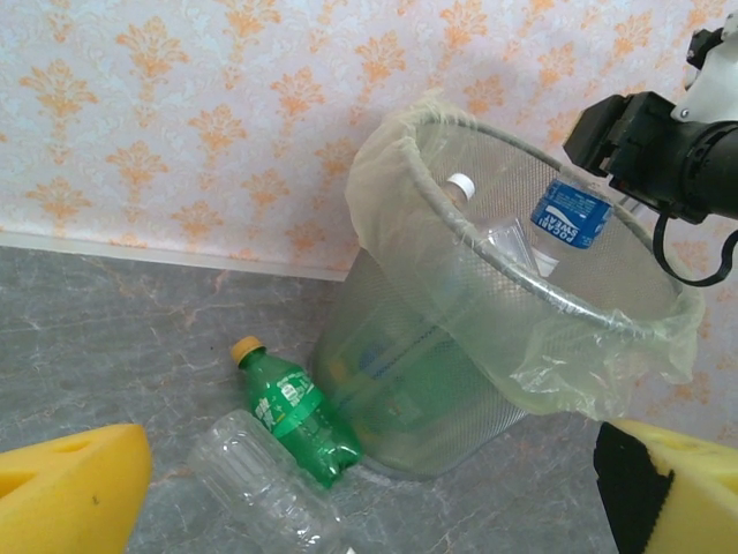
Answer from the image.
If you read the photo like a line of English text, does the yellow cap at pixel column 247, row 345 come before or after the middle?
before
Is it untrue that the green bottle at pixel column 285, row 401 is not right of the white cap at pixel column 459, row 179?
no
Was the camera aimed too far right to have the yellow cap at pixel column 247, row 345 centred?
yes
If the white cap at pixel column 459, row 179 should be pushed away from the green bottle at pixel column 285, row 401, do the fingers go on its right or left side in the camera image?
left
